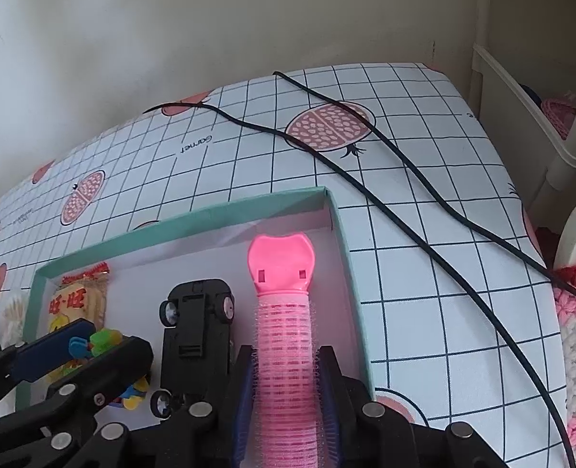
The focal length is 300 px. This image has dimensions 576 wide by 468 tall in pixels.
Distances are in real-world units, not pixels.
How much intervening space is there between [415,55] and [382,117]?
0.196m

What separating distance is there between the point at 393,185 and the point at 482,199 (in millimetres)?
59

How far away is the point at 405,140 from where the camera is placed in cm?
19.1

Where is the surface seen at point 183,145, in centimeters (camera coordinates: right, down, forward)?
(-9.4, -8.2, 24.9)

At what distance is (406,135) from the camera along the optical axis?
0.637 feet

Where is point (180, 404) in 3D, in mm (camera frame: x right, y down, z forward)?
(-47, 72, 106)

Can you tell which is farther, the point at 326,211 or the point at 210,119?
the point at 210,119

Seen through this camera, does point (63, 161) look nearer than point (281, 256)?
No

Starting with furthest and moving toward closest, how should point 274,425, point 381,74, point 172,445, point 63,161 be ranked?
point 63,161 → point 381,74 → point 274,425 → point 172,445

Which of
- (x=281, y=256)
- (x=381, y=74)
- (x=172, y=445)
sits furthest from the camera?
(x=381, y=74)

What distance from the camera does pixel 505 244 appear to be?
130 millimetres

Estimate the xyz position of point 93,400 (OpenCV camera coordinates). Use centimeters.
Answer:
(-7.2, 5.8, 7.7)

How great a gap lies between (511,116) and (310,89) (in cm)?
21.0

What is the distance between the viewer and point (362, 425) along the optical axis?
68mm

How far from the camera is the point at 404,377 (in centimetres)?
11.4

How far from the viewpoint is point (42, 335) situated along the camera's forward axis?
16.0 cm

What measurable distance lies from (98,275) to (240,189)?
11.4cm

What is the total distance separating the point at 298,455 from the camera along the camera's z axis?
0.087 m

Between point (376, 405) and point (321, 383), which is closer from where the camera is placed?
point (376, 405)

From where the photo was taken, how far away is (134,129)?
0.987ft

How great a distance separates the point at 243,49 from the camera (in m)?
0.325

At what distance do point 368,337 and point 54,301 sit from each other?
20.2 centimetres

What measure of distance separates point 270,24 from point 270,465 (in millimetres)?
405
